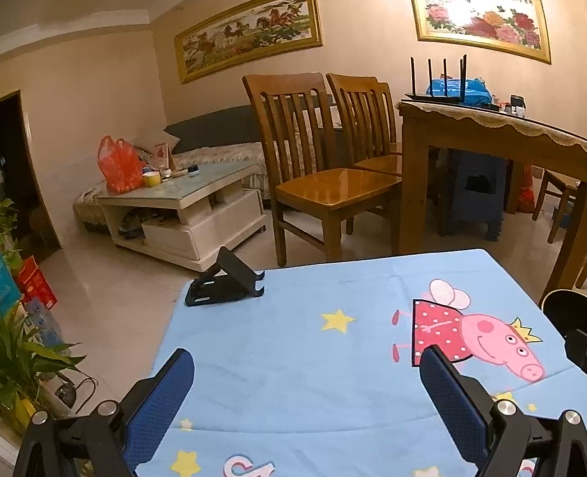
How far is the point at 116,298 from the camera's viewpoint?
1.32 metres

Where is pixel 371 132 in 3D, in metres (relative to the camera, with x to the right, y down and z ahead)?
(0.437, -0.618, 1.458)

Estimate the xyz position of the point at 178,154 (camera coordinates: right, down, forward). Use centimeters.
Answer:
(-131.2, -98.7, 288.8)

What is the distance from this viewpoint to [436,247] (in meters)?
1.37

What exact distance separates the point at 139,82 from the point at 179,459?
12.909 feet

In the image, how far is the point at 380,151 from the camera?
153.5 cm

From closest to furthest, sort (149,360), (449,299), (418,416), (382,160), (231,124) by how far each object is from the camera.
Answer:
(418,416), (449,299), (149,360), (382,160), (231,124)

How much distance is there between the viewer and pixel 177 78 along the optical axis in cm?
288.7

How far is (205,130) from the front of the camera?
2.83m

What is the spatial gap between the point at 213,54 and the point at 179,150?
1235 mm

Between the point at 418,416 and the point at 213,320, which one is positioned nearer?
the point at 418,416

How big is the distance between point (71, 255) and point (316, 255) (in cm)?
233.7

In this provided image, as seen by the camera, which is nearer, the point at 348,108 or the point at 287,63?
the point at 348,108

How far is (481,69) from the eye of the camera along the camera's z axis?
1.54 meters

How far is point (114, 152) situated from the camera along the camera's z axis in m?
1.55

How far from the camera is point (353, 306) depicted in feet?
1.34

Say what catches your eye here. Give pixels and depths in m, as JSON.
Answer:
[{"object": "blue cartoon tablecloth", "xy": [303, 345], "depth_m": 0.353}]

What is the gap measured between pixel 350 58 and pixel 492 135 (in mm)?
1850
